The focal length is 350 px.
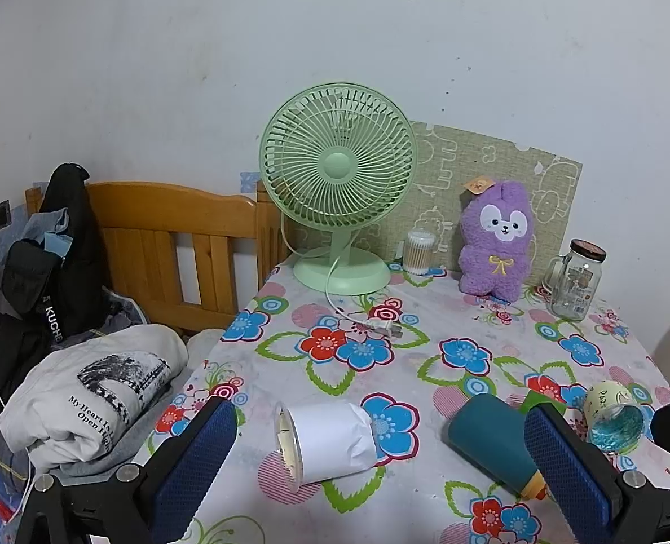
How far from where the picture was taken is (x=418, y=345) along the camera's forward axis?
458mm

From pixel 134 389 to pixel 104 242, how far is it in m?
0.546

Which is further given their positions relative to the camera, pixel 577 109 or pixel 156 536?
pixel 577 109

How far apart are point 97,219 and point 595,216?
1214 mm

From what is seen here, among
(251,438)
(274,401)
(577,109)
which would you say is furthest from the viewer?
(577,109)

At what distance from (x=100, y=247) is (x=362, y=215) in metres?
0.749

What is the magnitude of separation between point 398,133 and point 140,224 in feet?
2.144

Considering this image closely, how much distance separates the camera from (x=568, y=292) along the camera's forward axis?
52.6cm

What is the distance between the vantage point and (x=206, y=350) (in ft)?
2.238

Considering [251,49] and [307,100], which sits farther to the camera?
[251,49]

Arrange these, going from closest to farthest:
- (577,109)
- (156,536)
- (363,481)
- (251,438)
(156,536) < (363,481) < (251,438) < (577,109)

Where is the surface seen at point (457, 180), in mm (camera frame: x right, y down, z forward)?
(234, -182, 632)

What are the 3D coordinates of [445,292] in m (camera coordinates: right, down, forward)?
(0.200, 0.036, 0.607)

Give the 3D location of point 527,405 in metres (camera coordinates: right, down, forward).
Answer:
(0.192, 0.133, 0.292)

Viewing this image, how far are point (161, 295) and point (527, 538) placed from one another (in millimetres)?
914

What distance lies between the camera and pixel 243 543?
0.203m

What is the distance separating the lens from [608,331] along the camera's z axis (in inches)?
20.04

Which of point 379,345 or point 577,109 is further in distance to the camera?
point 577,109

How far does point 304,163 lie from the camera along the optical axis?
457 mm

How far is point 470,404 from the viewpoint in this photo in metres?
0.293

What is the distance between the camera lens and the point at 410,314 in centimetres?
53.1

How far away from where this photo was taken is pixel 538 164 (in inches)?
22.84

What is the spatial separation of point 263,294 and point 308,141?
0.253m
